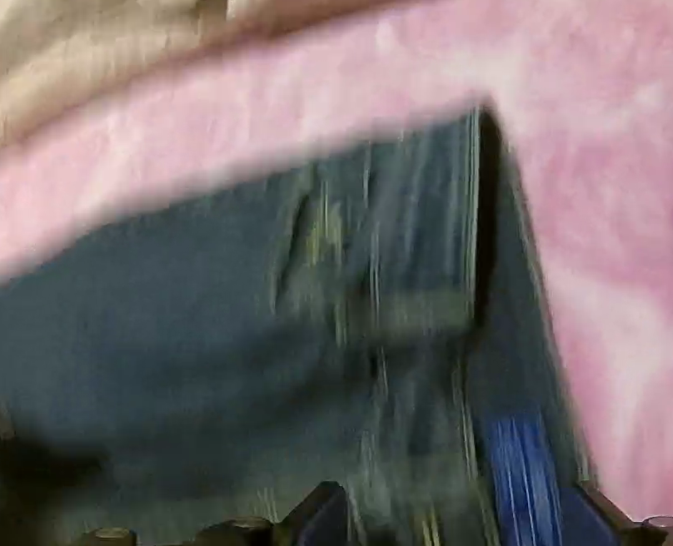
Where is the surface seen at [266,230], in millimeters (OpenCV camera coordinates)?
(-37, -22, 330)

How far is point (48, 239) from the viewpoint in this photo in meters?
0.507

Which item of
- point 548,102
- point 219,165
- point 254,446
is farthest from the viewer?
point 219,165

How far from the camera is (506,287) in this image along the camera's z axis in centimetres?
25.7

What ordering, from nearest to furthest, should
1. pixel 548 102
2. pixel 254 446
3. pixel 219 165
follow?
pixel 254 446
pixel 548 102
pixel 219 165

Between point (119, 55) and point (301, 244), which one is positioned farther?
point (119, 55)

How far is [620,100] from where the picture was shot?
32.2 cm

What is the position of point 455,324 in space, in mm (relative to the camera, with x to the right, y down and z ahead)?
(47, 20, 249)

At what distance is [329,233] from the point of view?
12.11 inches

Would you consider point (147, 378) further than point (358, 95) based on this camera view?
No

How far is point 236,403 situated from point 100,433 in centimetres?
8.3

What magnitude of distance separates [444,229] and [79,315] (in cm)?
22.6

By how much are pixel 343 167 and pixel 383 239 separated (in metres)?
0.063

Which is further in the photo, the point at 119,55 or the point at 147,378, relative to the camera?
the point at 119,55

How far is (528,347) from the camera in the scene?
0.782ft

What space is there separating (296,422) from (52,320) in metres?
0.209

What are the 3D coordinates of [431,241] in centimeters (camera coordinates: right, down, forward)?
(4.2, -1.4, 27.6)

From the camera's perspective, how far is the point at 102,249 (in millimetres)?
395

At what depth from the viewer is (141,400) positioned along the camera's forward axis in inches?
11.56

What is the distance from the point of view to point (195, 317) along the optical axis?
1.018 ft

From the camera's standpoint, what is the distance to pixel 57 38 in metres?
0.609

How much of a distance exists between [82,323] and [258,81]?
0.815ft

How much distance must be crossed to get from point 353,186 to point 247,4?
27.6 cm
